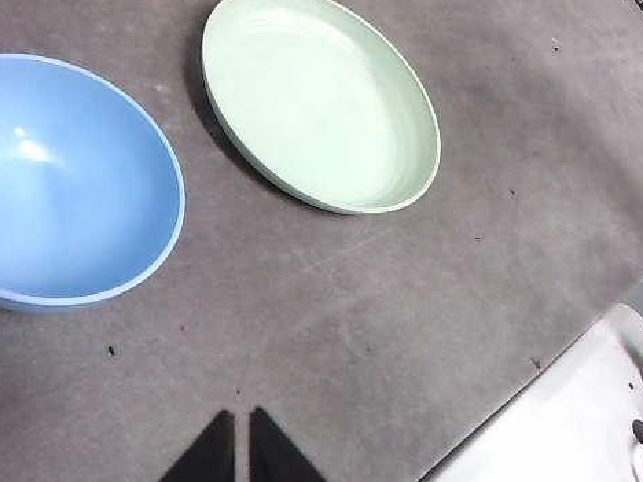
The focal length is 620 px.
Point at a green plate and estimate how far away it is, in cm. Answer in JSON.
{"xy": [313, 95], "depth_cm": 48.3}
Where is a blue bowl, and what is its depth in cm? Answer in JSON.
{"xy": [33, 184], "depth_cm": 34.0}
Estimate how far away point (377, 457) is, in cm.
37.3
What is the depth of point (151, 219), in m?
0.334
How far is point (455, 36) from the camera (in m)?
0.620
